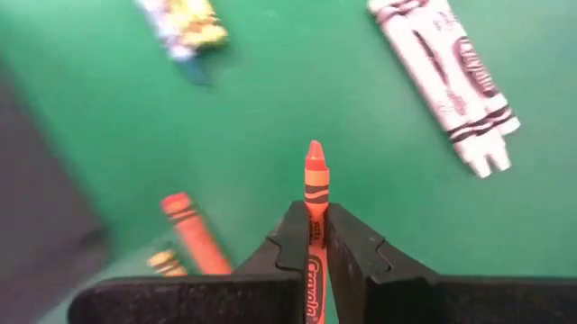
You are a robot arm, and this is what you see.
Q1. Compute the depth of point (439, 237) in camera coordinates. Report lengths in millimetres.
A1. 142 mm

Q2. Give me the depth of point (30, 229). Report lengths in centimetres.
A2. 12.1 cm

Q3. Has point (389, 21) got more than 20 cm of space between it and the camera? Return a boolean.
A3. false

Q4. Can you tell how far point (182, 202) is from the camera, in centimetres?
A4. 15.7 cm

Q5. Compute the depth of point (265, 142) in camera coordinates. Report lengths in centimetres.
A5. 14.6 cm

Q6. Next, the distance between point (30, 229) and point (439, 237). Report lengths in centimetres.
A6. 18.3 cm

